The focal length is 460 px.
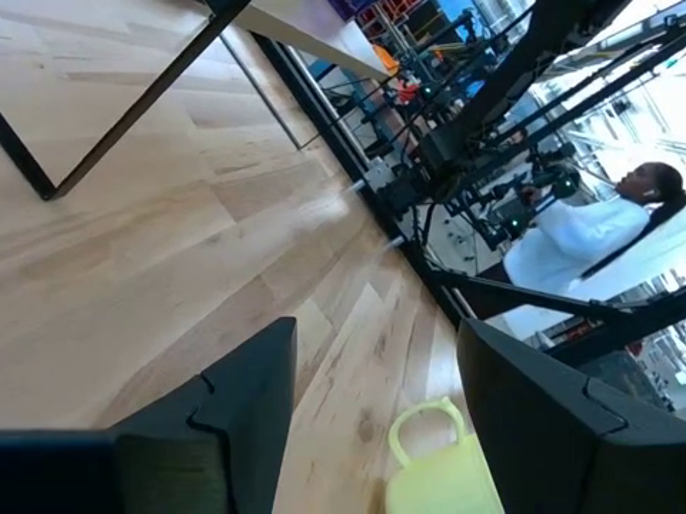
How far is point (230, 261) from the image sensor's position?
13.75 inches

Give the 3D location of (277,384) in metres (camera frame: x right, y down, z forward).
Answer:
(-0.012, 0.023, 0.082)

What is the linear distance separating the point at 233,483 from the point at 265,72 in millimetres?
684

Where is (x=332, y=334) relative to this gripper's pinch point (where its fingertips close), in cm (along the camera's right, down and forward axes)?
(-2.0, 5.0, 30.5)

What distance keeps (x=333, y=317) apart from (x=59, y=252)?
25.1cm

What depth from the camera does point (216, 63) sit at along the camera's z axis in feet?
1.766

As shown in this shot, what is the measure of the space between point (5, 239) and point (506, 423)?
229 mm

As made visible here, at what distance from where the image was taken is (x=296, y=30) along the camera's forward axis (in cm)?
24.7

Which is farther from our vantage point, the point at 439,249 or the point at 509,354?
the point at 439,249

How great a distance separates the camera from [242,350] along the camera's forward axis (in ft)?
0.274

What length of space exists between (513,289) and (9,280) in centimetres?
66.7

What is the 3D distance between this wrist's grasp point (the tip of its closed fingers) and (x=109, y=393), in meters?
0.163

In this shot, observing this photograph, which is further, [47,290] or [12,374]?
[47,290]

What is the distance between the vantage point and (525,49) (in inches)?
22.00

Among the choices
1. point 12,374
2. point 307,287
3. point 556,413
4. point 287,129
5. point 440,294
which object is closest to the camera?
point 556,413

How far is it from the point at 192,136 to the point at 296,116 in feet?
0.979

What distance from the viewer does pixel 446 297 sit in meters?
0.747

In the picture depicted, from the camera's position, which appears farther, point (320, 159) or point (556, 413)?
point (320, 159)

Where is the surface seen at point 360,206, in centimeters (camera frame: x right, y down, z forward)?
(2.7, -7.5, 69.3)

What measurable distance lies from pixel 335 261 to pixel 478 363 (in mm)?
418

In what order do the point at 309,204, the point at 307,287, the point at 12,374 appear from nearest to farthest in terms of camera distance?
the point at 12,374, the point at 307,287, the point at 309,204

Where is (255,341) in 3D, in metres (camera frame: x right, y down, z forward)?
(-0.017, 0.016, 0.089)

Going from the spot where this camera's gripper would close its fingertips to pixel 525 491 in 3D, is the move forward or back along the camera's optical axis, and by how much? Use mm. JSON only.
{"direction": "back", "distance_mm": 34}

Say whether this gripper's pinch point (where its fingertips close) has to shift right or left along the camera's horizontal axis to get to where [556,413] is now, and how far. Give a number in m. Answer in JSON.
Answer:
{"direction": "right", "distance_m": 0.021}

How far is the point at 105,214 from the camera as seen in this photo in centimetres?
27.0

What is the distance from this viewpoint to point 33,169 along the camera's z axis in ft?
0.804

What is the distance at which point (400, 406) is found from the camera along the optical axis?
1.466 ft
